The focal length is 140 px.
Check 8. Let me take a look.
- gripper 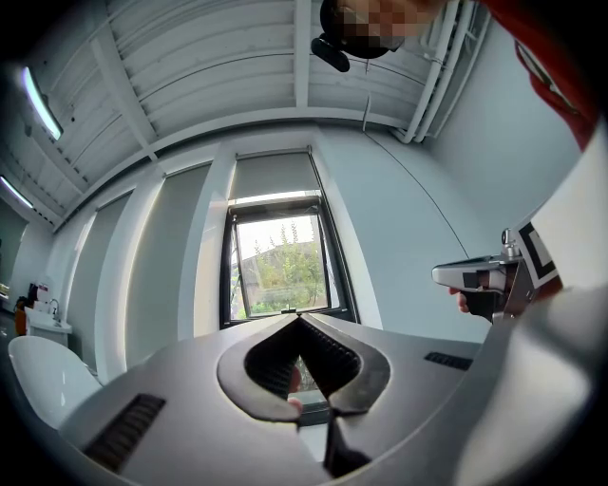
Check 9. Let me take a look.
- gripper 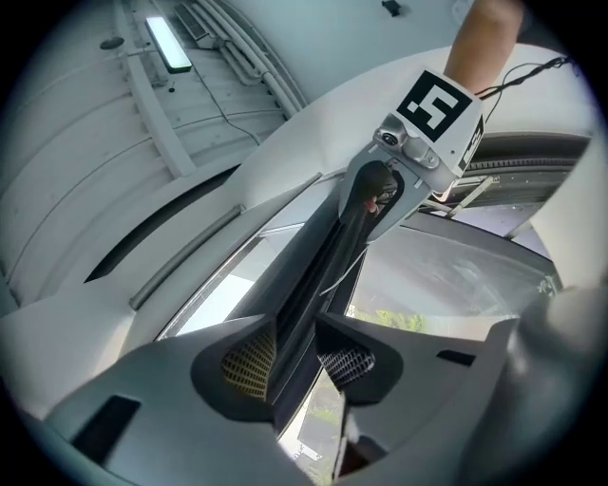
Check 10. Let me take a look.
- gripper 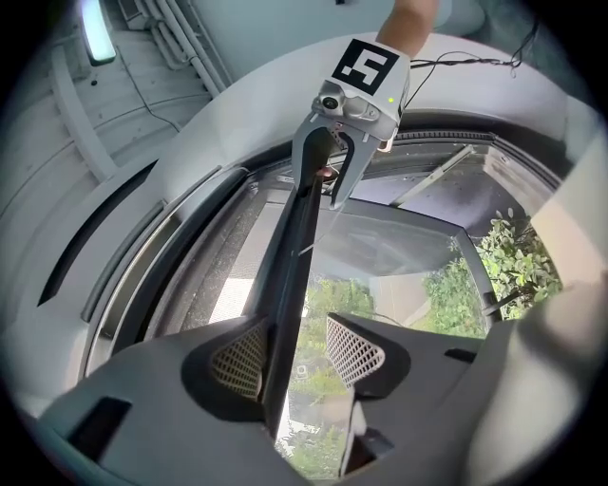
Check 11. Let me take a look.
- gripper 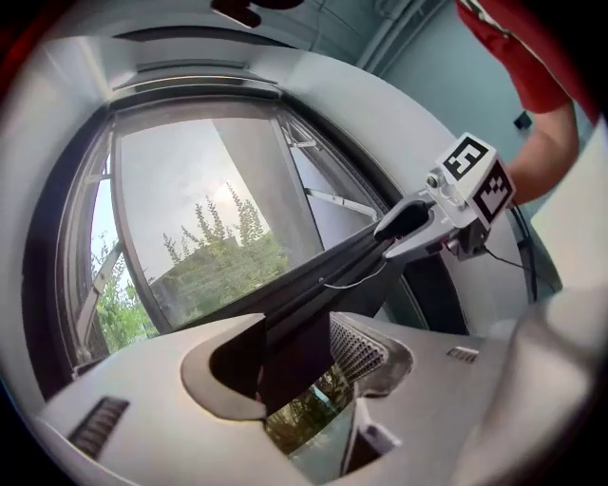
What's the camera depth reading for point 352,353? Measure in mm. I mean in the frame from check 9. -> 68
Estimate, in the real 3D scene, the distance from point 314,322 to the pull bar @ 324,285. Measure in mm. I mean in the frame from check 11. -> 46
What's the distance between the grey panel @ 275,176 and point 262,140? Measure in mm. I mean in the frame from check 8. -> 432
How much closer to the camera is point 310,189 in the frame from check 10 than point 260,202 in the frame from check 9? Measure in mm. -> 518
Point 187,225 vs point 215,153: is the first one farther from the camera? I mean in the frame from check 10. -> no
